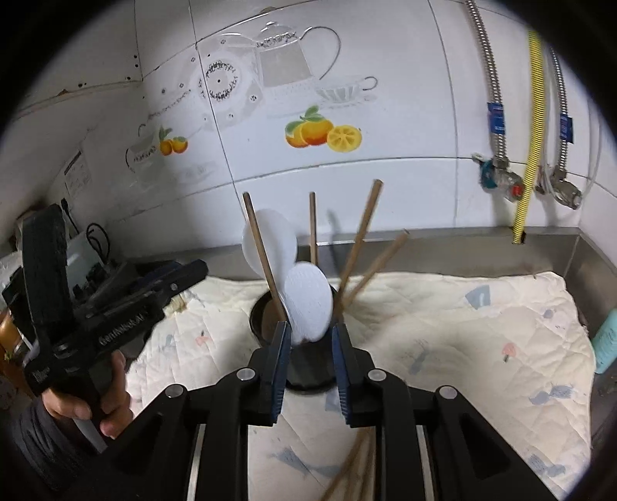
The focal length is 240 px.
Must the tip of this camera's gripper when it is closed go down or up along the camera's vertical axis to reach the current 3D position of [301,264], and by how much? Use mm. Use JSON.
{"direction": "up", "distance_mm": 38}

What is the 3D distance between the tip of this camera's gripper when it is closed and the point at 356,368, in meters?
0.048

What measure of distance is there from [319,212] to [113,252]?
59.6cm

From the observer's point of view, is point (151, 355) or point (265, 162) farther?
point (151, 355)

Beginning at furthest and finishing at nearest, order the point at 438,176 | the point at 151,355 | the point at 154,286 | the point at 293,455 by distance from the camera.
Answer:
the point at 151,355, the point at 438,176, the point at 293,455, the point at 154,286

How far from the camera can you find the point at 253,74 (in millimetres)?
233

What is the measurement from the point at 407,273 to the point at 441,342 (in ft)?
0.385

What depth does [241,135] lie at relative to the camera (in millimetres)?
291

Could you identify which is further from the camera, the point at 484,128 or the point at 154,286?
the point at 484,128

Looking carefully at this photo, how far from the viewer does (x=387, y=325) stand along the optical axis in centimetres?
33.5

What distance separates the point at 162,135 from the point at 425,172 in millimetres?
416

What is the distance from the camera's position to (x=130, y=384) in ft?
0.995

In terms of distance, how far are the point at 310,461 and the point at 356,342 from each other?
0.181m

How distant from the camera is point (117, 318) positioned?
0.100 m

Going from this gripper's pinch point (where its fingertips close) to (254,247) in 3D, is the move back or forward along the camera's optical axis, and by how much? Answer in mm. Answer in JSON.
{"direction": "forward", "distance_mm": 144}

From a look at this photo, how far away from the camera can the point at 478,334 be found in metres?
0.269

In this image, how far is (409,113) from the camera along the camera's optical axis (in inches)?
9.23

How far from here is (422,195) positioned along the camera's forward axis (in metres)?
0.298

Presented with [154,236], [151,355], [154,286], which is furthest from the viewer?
[154,236]

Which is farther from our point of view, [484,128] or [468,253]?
[468,253]

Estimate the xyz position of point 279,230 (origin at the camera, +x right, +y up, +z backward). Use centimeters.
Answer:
(-3.8, 4.5, -29.8)

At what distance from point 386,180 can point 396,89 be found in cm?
13.0

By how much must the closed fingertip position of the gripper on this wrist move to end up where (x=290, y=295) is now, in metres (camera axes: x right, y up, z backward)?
(-0.019, 0.010, -0.086)

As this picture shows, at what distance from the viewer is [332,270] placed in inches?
14.55

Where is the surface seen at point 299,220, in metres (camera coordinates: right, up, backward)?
(-0.017, 0.070, -0.360)

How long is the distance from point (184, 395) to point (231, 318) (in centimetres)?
36.8

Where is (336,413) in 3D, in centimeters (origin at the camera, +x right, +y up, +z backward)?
(3.2, -17.8, -24.3)
